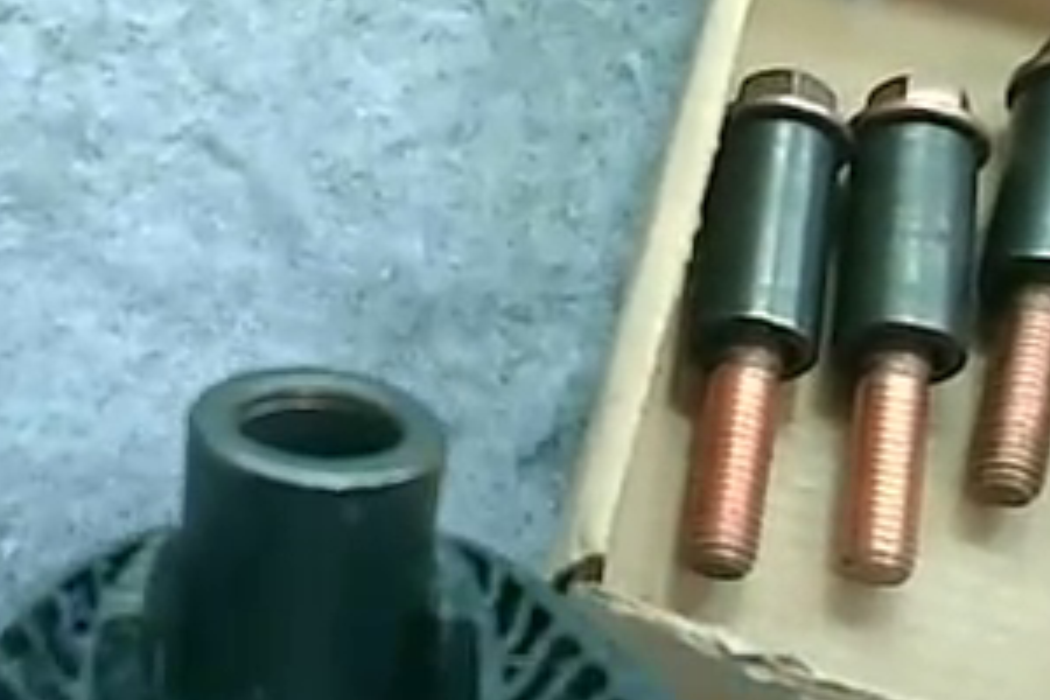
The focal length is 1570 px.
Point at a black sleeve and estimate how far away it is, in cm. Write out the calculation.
Position in the image: (299, 642)
Edges: (150, 630), (437, 639)
Size in pixels = √((437 − 150)² + (639 − 630)²) = 287 px
Real size ≈ 2.2 cm
Distance = focal length × real size / size in pixels = 1570 × 2.2 / 287 = 12.0 cm
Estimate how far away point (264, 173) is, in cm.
23.6
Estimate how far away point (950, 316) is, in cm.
20.9
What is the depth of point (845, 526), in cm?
20.4
